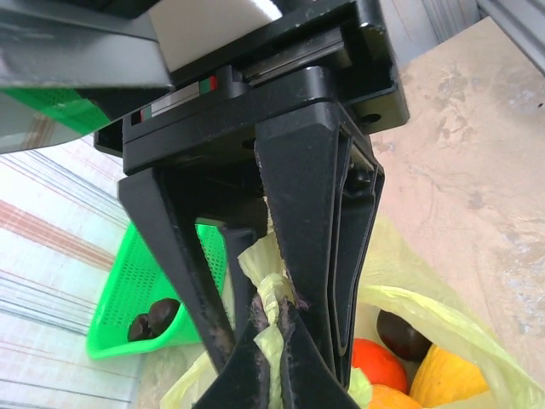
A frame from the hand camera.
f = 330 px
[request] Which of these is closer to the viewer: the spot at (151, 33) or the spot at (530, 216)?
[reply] The spot at (151, 33)
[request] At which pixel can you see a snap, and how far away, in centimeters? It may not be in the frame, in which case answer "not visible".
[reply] not visible
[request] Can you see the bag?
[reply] Yes
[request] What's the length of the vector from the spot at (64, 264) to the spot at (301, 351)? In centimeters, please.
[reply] Around 65.8 cm
